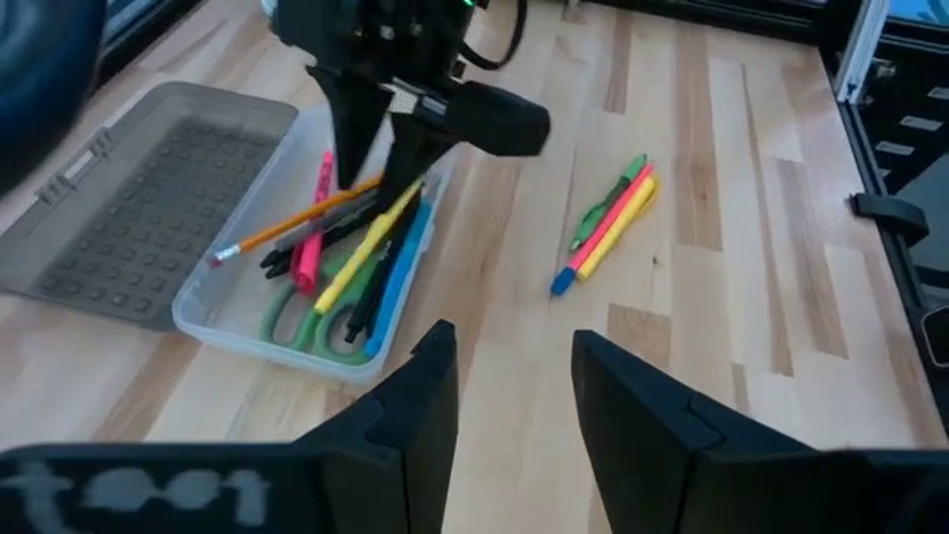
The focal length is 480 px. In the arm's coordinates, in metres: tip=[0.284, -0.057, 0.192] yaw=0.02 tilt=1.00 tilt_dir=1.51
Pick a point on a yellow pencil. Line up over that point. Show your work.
Yellow pencil: pixel (641, 199)
Where the gripper would land: (454, 520)
Gap right in the picture ≈ 0.151 m
Gap up in the picture ≈ 0.244 m
Picture right, in the arm's axes = (cos(yaw), sin(yaw)) = (cos(0.02), sin(0.02)) = (1.000, 0.020)
Picture up, in the arm's axes = (-sin(yaw), cos(yaw)) = (-0.020, 1.000)
Move = gap right * picture right + gap up * picture up = 0.151 * (1.000, 0.020) + 0.244 * (-0.020, 1.000) = (0.146, 0.247) m
New position = tip + move = (0.284, -0.057) + (0.146, 0.247) = (0.430, 0.190) m
Distance to move = sqrt(0.146^2 + 0.247^2) = 0.287 m
Lined up to begin with (within 0.02 m)? 0.287 >= 0.02, so no
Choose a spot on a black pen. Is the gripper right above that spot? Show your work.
Black pen: pixel (364, 310)
Where the gripper would land: (454, 520)
Gap right in the picture ≈ -0.064 m
Gap up in the picture ≈ 0.118 m
Picture right, in the arm's axes = (cos(yaw), sin(yaw)) = (cos(0.02), sin(0.02)) = (1.000, 0.020)
Picture up, in the arm's axes = (-sin(yaw), cos(yaw)) = (-0.020, 1.000)
Move = gap right * picture right + gap up * picture up = -0.064 * (1.000, 0.020) + 0.118 * (-0.020, 1.000) = (-0.066, 0.117) m
New position = tip + move = (0.284, -0.057) + (-0.066, 0.117) = (0.218, 0.060) m
Distance to move = sqrt((-0.066)^2 + 0.117^2) = 0.134 m
Lined up (within 0.02 m)? 0.134 >= 0.02, so no
